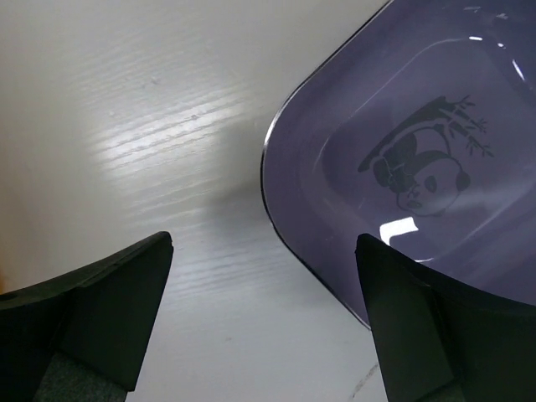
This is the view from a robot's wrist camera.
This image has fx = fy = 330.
[request] tool tip to the lavender plate at column 420, row 168, distance please
In centimetres, please.
[reply] about 8.3 cm
